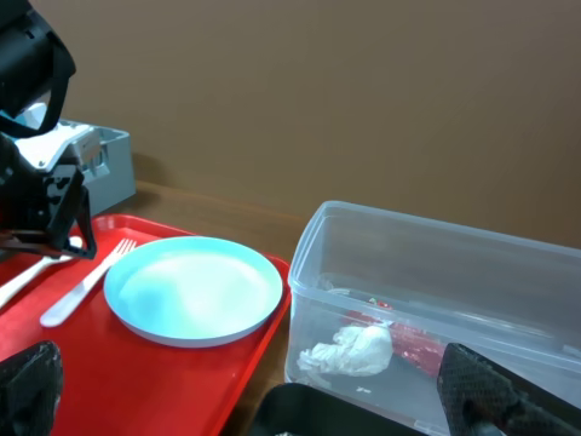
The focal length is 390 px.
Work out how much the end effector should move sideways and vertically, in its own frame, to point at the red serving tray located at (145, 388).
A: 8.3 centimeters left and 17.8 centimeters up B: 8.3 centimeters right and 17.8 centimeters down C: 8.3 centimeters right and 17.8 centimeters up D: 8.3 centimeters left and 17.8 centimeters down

D

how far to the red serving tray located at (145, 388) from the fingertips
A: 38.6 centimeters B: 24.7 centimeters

B

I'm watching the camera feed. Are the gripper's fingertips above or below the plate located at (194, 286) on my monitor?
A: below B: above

A

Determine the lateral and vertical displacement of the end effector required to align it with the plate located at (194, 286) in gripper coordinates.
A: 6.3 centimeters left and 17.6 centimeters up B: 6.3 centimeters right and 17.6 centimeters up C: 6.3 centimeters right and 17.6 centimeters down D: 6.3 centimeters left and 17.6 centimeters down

D

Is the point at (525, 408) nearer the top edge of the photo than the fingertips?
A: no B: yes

A

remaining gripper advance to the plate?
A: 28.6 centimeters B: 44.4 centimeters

A

